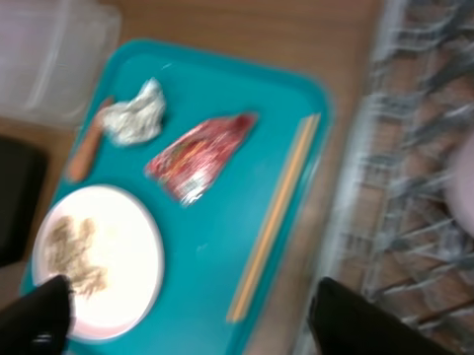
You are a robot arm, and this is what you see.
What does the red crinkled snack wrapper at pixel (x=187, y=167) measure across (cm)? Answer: About 5.8 cm.
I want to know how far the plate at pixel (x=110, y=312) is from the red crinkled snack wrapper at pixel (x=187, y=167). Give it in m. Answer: Best guess: 0.205 m.
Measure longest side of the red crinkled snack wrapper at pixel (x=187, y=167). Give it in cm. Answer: 11.3 cm end to end.
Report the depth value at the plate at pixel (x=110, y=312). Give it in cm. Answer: Looks like 39.7 cm.
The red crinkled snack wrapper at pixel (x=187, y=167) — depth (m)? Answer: Looks like 0.378 m.
